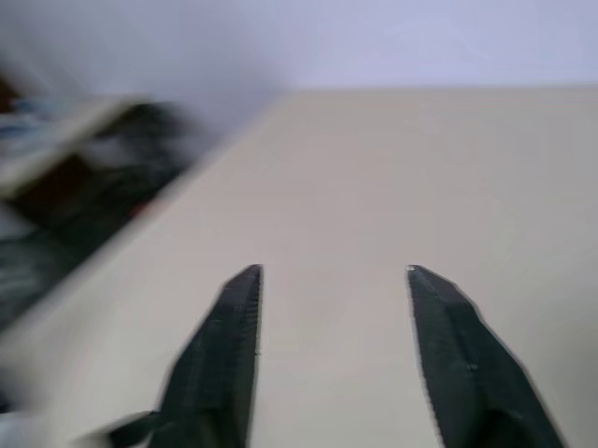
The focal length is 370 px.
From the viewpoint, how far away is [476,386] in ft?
0.21

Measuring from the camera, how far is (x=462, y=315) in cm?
7.5

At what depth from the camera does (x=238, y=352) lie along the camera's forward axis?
0.07 meters

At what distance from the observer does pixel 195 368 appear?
0.07 m

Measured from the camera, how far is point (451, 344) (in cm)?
7.2

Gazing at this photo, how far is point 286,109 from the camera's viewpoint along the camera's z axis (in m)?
0.82

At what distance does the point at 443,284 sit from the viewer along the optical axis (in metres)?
0.09

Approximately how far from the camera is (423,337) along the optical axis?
86 mm

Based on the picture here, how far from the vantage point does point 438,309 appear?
0.08 meters
